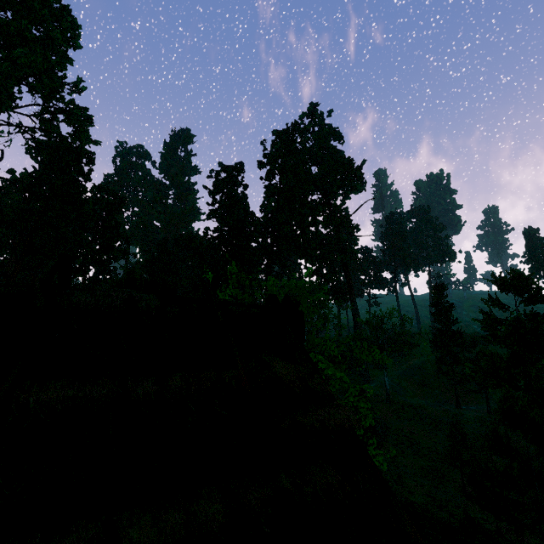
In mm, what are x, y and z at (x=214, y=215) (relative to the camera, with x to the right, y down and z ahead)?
(-9472, -9332, 44906)

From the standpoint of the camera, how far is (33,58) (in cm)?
2727

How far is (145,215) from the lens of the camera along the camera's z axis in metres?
67.4

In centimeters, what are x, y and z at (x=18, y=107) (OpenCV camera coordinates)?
(-2552, -1654, 2736)

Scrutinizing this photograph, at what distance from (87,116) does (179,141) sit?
48157mm

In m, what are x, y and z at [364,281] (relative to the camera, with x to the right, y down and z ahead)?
(23.18, 2.46, 68.38)

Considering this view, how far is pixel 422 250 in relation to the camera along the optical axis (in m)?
73.6

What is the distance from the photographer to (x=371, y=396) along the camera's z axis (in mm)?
33562

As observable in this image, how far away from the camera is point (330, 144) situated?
2117 inches

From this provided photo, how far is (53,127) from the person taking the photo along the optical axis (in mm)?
34406

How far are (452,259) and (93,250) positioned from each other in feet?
249

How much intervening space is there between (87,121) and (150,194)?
3347cm

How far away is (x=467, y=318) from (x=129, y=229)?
93.3m

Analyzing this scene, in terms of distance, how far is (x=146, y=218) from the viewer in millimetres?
67250

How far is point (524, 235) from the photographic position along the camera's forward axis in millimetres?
68125

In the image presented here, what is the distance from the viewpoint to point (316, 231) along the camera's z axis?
56000mm

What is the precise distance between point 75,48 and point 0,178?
63.3 ft

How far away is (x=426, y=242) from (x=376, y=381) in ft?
151
